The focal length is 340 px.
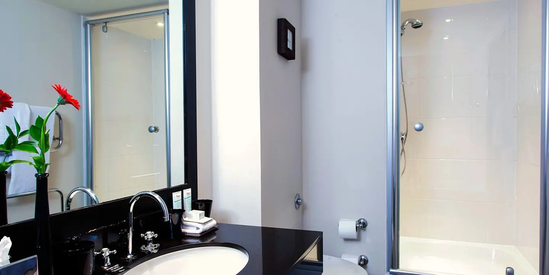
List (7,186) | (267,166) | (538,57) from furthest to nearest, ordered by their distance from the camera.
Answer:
1. (538,57)
2. (267,166)
3. (7,186)

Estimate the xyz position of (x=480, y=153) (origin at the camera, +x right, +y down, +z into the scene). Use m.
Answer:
(1.36, 0.11, 2.24)

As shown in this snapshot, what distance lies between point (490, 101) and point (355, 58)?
3.02 feet

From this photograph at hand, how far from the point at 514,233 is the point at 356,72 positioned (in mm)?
1419

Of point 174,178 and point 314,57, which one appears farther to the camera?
point 314,57

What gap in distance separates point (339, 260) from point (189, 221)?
115cm

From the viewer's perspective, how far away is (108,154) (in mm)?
1066

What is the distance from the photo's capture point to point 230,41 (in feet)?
5.16

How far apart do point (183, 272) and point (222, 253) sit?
12cm

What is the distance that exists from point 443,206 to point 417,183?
264 mm

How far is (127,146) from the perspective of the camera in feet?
3.83

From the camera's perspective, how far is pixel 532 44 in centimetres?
198

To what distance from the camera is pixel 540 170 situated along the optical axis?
6.28ft

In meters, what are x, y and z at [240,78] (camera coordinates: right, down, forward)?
(-0.16, -0.27, 1.56)

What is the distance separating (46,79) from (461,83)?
2.30 meters

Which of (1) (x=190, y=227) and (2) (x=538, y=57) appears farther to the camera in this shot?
(2) (x=538, y=57)

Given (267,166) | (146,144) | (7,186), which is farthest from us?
(267,166)

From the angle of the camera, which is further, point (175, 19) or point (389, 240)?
point (389, 240)

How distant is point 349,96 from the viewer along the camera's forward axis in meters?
2.23

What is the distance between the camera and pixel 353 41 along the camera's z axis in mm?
2211

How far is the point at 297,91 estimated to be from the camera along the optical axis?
88.7 inches

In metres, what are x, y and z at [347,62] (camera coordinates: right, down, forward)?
(0.48, -0.49, 2.23)

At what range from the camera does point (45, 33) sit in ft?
2.92
